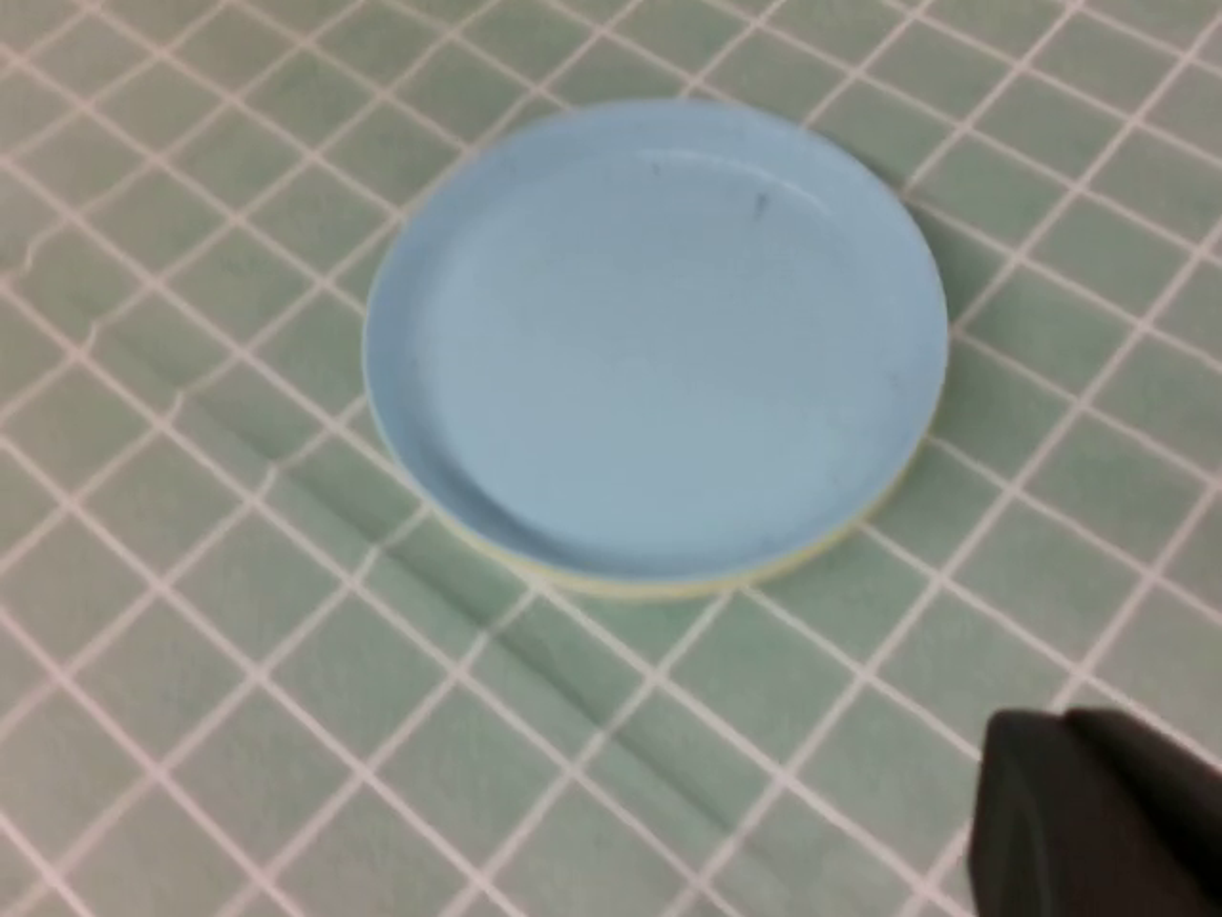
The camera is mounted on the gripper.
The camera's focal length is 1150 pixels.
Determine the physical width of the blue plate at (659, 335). 7.5 in
